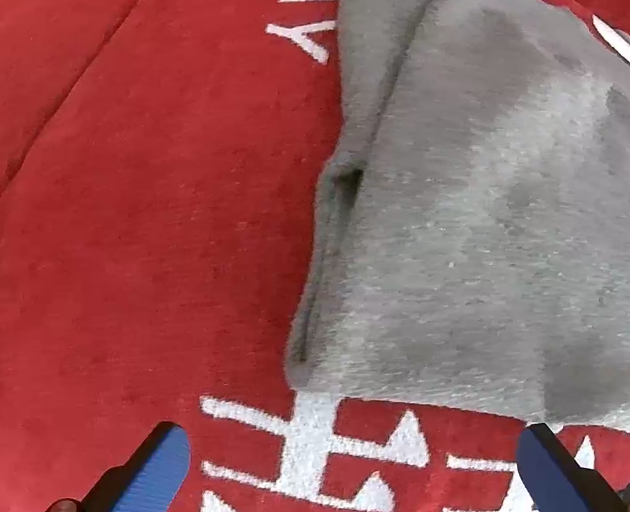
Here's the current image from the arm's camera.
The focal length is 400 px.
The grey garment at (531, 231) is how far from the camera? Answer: 15.7 cm
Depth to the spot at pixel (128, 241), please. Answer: 15.1 cm
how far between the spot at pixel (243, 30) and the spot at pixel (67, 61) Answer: 10.4 cm
